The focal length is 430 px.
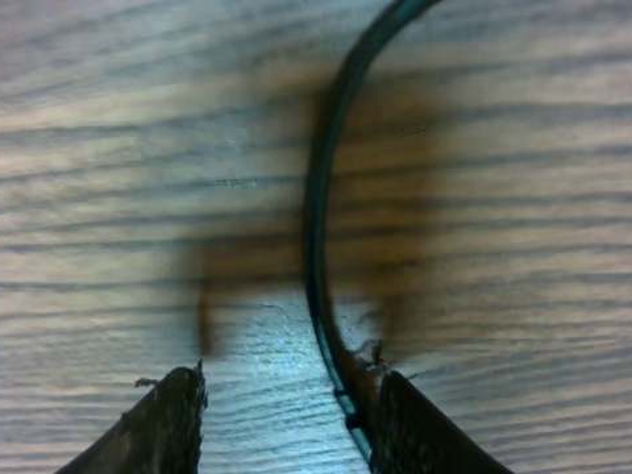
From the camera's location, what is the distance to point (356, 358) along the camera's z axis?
105mm

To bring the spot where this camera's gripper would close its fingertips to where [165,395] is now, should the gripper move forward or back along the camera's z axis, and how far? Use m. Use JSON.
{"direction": "back", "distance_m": 0.020}

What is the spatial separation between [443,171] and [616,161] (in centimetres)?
3.5

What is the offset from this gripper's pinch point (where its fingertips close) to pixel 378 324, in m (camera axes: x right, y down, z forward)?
(0.020, -0.014, 0.007)

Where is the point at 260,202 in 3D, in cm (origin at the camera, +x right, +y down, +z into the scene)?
(-1.2, -0.8, 9.3)

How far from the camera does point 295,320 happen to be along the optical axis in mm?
102

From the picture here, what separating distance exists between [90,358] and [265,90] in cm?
8.0

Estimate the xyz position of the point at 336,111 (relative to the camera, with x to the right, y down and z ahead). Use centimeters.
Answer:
(0.4, -2.5, 8.6)

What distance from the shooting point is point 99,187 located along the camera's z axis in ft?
0.302

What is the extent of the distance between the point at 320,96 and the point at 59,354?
0.300ft

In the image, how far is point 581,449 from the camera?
11.3 centimetres

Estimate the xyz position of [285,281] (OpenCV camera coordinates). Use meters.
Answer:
(-0.007, 0.010, 0.099)

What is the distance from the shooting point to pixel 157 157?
90mm

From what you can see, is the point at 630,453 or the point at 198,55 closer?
the point at 198,55

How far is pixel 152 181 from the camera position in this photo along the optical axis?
3.60 inches

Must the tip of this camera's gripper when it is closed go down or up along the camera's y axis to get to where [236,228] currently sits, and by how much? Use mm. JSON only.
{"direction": "up", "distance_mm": 36}

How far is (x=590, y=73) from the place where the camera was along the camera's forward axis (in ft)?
0.274

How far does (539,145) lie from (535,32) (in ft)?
0.070

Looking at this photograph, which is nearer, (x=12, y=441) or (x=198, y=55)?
(x=198, y=55)

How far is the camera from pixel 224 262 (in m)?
0.097

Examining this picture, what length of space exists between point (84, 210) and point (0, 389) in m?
0.060

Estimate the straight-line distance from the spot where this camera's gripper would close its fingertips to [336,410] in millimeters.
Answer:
21

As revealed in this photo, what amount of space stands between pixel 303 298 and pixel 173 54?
59 mm

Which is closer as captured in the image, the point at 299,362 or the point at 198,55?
the point at 198,55

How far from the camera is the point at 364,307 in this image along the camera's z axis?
0.330 ft
